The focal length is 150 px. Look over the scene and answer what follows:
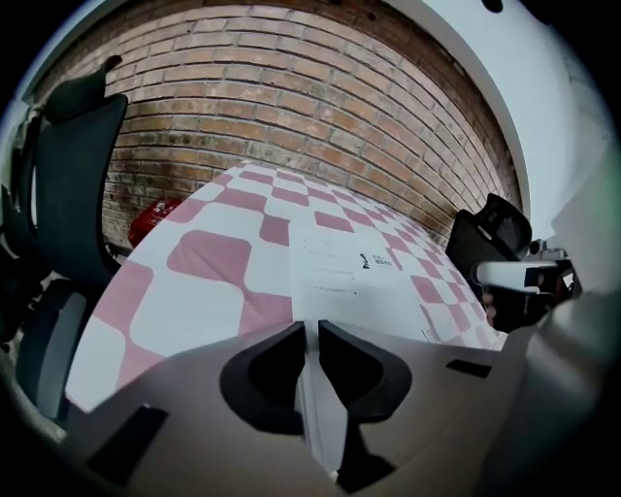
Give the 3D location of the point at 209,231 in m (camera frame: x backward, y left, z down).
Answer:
(-0.158, 0.123, -0.023)

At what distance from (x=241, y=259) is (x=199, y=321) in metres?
0.073

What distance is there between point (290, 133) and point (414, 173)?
1.623 feet

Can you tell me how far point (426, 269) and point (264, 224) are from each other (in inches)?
14.23

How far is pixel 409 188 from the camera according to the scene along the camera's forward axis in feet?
1.724

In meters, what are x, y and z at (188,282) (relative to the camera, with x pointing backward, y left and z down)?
(-0.108, 0.108, 0.029)

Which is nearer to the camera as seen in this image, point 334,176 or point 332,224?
point 332,224

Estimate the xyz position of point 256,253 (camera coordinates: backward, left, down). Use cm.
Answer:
(-16.0, 6.1, 0.4)

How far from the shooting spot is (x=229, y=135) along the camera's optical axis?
36.2 cm

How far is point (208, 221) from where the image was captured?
0.553 ft

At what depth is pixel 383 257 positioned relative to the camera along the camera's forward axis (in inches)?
9.35

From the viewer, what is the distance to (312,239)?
21.3 cm

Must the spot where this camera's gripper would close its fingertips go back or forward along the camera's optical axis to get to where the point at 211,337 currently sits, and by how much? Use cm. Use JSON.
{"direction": "back", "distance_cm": 2.3}

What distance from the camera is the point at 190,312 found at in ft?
0.303

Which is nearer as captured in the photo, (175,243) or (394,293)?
(175,243)

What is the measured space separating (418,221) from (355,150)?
0.490 m

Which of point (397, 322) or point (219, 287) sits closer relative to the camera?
point (219, 287)

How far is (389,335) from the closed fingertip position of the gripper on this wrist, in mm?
84

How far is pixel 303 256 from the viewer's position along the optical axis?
18.0 centimetres

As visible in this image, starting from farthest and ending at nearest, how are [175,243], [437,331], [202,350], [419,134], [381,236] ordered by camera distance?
[419,134] > [381,236] > [437,331] > [175,243] > [202,350]

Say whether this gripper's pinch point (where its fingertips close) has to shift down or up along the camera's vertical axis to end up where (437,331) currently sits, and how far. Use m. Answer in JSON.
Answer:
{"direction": "down", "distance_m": 0.068}

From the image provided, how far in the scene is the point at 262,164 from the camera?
0.427 m

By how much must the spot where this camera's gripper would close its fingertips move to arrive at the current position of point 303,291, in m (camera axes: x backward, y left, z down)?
(-0.032, 0.015, -0.012)

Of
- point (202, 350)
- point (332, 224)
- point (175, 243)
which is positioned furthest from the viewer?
point (332, 224)

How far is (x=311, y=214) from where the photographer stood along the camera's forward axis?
0.277 metres

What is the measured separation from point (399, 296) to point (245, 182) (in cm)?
34.9

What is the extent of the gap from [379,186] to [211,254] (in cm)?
59.5
